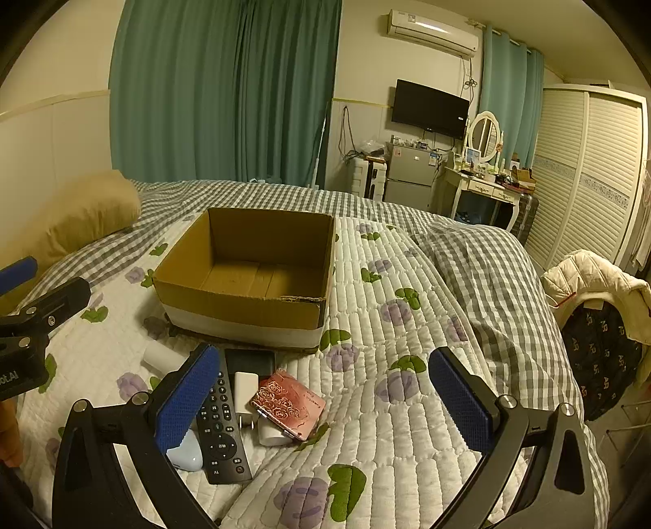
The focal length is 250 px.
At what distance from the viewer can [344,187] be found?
2.333 metres

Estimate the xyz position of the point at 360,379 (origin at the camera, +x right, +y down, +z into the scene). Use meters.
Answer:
(0.042, 0.127, 0.278)

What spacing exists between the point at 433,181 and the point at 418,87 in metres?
0.922

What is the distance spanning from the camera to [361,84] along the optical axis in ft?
5.930

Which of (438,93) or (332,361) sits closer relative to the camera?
(332,361)

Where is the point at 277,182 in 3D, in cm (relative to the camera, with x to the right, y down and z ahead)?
(-45.6, -86.8, 227.4)

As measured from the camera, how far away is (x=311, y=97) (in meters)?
1.946

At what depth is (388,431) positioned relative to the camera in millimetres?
172

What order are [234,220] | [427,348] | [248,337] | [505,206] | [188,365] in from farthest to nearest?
[505,206] > [234,220] > [248,337] > [427,348] > [188,365]

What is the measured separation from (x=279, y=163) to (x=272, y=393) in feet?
7.960

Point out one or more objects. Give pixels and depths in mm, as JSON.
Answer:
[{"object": "black remote", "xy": [222, 431], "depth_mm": 190}, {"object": "white bottle", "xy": [161, 358], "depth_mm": 241}, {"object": "rumpled checked duvet", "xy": [488, 277], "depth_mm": 308}, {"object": "pink rose-patterned case", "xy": [289, 403], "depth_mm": 240}, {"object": "white charger plug", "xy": [245, 393], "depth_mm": 237}, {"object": "empty open cardboard box", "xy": [248, 269], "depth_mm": 440}]

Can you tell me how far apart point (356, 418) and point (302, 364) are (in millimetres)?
127

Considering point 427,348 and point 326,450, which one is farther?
point 427,348

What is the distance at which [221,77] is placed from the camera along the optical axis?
1503mm

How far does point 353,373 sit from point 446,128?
243.4cm

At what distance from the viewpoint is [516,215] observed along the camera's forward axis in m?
1.832

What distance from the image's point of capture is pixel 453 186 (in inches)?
76.33

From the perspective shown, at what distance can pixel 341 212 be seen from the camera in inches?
25.13
